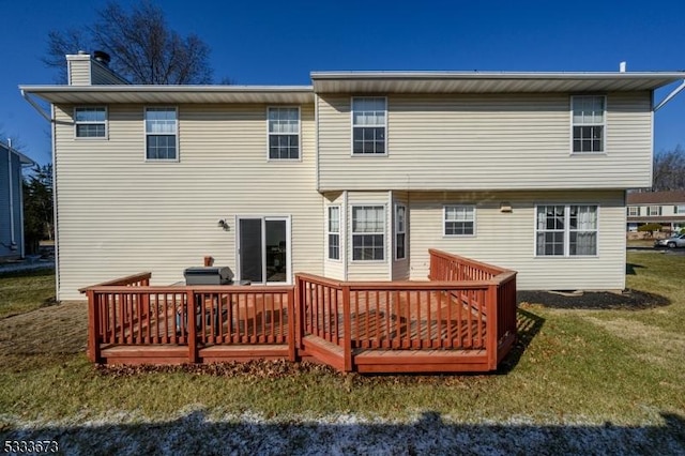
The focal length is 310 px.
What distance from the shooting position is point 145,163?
26.9 ft

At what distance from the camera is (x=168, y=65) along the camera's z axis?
17094 mm

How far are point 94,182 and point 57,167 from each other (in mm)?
980

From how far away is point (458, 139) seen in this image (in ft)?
25.6

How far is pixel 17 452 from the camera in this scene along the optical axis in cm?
289

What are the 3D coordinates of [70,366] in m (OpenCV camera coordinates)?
(-3.81, 1.94, 4.35)

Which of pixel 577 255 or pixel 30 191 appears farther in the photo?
pixel 30 191

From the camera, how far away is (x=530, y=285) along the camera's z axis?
329 inches

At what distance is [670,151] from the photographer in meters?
54.3

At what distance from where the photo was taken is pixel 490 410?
3.39 metres

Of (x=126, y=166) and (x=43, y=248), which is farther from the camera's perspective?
(x=43, y=248)

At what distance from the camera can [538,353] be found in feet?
15.1

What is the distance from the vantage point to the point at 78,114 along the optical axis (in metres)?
8.09

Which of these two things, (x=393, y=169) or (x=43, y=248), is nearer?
(x=393, y=169)

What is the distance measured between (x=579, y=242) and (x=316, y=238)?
23.1 feet

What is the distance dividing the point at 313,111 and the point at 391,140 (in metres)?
2.24

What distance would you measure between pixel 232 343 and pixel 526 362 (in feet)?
13.5

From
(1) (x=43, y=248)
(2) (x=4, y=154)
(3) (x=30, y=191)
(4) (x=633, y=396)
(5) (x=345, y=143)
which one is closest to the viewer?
(4) (x=633, y=396)

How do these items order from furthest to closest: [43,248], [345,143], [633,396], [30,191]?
[30,191] → [43,248] → [345,143] → [633,396]

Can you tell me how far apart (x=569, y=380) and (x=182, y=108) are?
9.61m

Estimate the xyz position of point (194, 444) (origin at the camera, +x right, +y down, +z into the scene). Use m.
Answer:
(-1.40, 2.05, 2.94)

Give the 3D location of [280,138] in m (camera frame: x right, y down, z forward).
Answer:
(-1.64, -2.38, 8.28)

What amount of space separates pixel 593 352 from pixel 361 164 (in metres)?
5.64
